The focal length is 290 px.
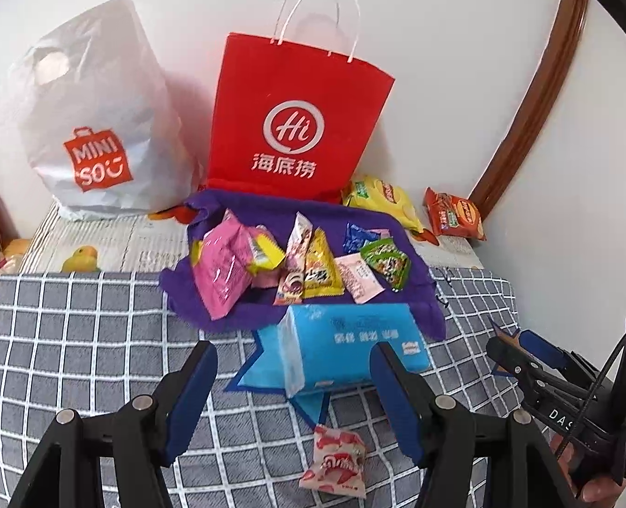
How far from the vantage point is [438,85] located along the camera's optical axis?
47.3 cm

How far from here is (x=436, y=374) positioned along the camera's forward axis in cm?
34.5

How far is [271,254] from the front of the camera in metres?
0.290

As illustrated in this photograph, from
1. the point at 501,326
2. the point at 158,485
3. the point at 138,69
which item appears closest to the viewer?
the point at 158,485

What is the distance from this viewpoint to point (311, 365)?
9.70 inches

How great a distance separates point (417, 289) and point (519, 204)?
47.5 centimetres

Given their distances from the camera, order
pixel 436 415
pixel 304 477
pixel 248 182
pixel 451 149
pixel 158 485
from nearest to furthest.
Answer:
pixel 158 485, pixel 436 415, pixel 304 477, pixel 248 182, pixel 451 149

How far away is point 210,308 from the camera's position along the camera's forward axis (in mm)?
263

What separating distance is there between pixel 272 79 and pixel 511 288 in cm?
68.2

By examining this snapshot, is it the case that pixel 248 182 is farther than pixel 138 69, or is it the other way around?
pixel 248 182

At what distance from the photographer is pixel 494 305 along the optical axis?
1.641ft

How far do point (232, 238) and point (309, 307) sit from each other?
4.18 inches

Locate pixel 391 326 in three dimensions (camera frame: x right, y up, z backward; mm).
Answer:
(89, -80, -302)

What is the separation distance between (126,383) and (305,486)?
0.202 m

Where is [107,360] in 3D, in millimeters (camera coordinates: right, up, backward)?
(-214, -109, -225)

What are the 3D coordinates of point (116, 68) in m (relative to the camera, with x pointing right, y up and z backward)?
(-0.202, 0.205, -0.199)

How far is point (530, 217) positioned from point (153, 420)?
806mm

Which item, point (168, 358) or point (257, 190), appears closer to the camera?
point (168, 358)

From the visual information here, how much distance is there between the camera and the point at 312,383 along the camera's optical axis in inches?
9.33

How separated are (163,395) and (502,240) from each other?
0.824 m

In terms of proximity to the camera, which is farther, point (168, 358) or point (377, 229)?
point (377, 229)

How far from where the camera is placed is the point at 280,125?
368 millimetres

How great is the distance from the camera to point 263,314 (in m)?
0.296
